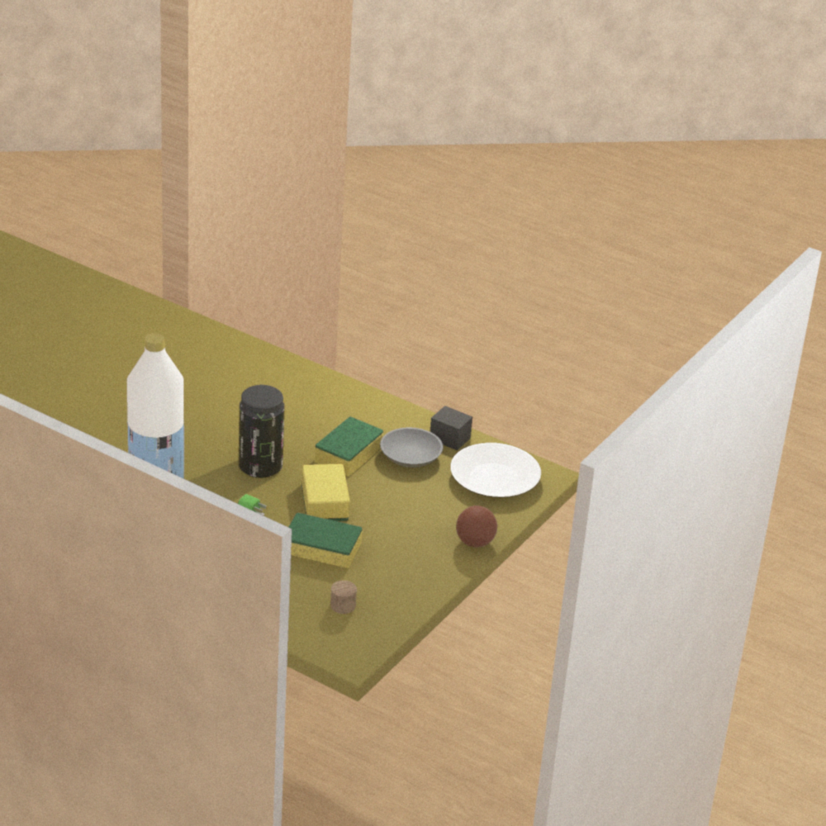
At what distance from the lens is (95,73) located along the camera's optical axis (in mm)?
5892

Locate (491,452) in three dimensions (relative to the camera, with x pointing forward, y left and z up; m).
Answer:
(3.543, -0.134, -0.067)

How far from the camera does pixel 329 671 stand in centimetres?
308.2

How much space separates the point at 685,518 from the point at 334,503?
63.7 centimetres

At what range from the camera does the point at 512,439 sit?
4952mm

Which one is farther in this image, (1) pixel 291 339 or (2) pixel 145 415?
(1) pixel 291 339

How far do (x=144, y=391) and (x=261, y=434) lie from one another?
252 millimetres

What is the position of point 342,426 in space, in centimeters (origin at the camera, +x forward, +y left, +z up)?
(353.7, 12.0, -2.3)

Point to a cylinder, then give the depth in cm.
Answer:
[343,596], 317.2 cm

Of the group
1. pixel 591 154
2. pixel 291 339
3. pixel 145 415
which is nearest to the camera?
pixel 145 415

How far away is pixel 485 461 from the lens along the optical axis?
3.533 meters

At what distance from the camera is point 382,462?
3524 millimetres

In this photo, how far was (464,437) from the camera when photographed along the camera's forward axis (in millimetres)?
3573

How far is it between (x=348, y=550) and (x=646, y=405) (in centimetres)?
71.9

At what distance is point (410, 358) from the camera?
17.123 feet

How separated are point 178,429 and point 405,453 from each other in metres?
0.437

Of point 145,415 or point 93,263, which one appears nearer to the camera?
point 145,415

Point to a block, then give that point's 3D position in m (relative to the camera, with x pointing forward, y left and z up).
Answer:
[452, 427], at (3.545, -0.067, -0.025)

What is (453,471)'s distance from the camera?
3478 millimetres
